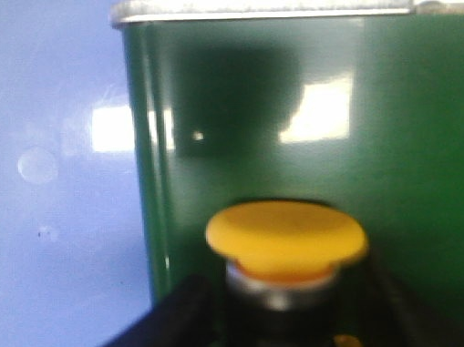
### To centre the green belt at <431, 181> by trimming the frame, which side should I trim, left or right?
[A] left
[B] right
[A]

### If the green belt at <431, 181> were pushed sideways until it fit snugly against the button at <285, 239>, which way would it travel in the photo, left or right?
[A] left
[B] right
[A]

